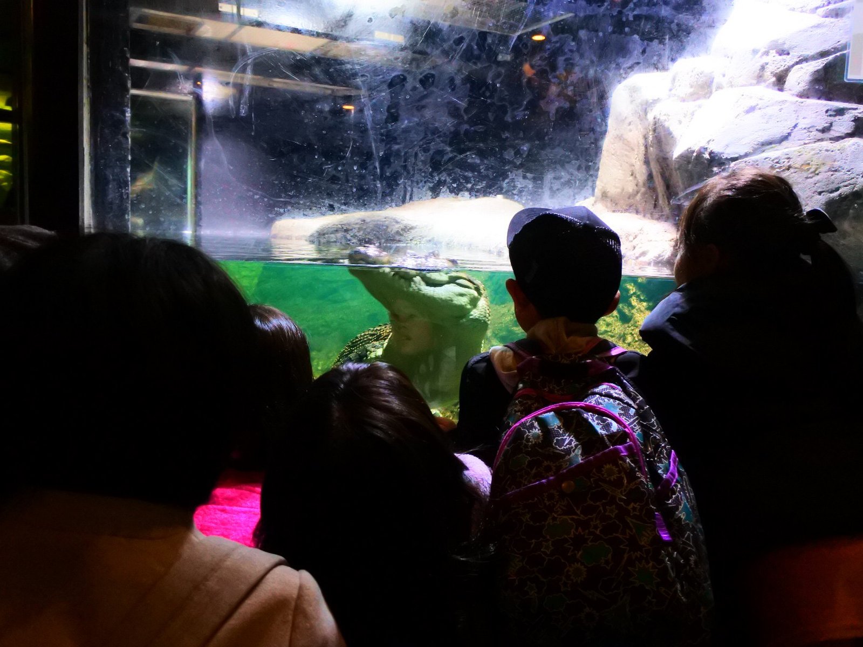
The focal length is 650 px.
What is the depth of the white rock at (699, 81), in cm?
305.3
